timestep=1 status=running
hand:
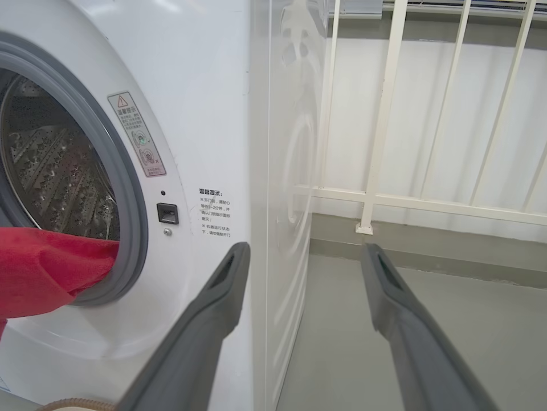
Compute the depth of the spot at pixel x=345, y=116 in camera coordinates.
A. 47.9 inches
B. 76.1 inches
A

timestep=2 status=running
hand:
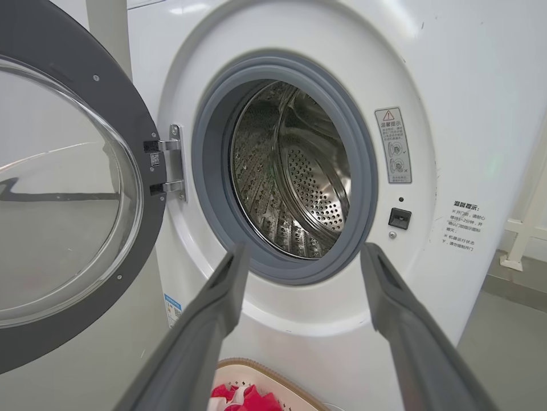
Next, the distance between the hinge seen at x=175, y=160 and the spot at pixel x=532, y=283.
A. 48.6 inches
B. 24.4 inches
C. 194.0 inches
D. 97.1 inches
A

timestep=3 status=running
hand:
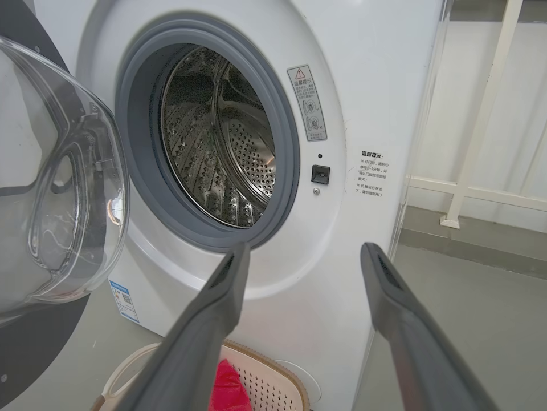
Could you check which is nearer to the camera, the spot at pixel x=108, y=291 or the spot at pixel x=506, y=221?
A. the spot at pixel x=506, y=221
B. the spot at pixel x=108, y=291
B

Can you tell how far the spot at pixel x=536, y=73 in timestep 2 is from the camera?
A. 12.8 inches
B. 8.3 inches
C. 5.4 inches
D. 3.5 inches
B

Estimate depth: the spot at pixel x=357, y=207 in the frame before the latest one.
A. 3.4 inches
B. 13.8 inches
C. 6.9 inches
B

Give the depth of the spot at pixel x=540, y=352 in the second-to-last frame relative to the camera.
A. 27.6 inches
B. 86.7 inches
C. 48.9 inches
A

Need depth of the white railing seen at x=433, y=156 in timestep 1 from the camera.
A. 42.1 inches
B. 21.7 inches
A

